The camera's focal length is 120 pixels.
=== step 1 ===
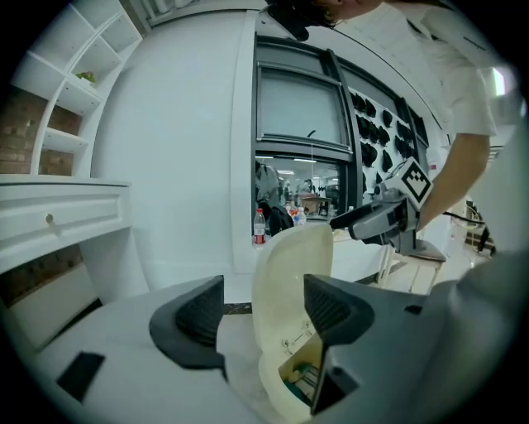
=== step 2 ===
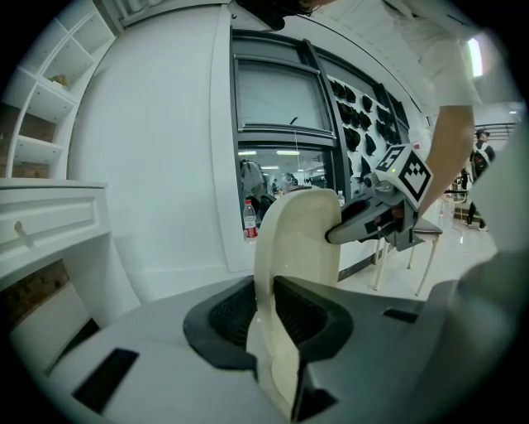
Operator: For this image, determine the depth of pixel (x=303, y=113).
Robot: 887 millimetres
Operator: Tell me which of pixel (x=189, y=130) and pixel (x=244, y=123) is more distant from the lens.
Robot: Pixel (x=244, y=123)
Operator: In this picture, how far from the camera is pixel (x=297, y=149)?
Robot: 982 millimetres
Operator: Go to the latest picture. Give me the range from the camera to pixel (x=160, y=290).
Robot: 472 millimetres
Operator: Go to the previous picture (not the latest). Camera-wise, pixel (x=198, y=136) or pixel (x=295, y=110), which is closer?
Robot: Pixel (x=198, y=136)
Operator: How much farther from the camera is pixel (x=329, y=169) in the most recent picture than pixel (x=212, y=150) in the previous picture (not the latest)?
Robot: 565 millimetres
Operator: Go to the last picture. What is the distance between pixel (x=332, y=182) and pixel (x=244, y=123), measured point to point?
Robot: 913 millimetres
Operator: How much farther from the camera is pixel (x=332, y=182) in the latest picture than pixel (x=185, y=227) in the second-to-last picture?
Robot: 543 millimetres
